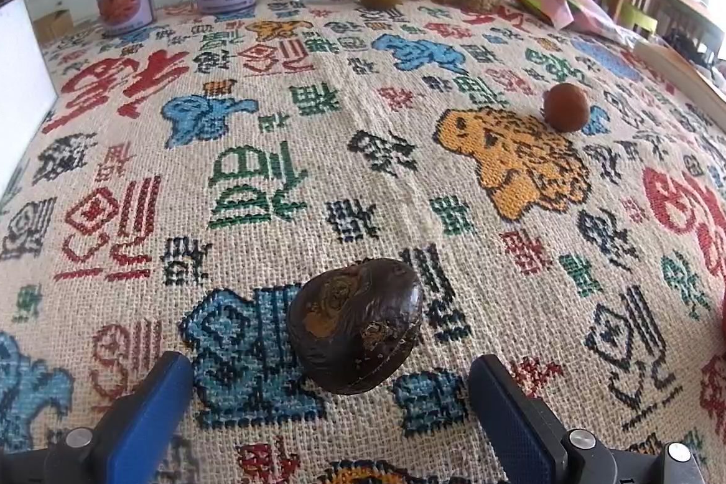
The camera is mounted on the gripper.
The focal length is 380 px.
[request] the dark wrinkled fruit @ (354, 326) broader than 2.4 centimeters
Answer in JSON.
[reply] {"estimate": true}
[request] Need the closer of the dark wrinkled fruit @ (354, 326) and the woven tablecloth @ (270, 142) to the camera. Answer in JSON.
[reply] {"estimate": "dark wrinkled fruit"}
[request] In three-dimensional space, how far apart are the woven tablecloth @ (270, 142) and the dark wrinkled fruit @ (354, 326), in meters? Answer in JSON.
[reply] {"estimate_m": 0.124}
